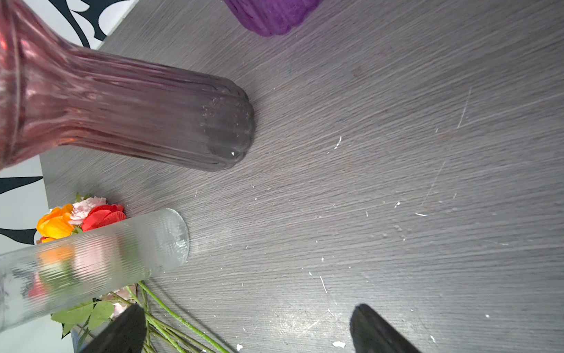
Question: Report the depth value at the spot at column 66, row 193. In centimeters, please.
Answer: 50.3cm

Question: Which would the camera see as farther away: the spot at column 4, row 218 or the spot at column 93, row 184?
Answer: the spot at column 4, row 218

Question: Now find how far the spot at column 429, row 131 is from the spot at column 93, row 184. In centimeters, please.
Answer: 57.4cm

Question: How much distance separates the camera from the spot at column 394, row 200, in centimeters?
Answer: 21.8cm

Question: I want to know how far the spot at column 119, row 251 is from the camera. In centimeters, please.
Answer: 24.4cm

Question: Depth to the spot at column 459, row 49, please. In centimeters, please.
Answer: 19.9cm

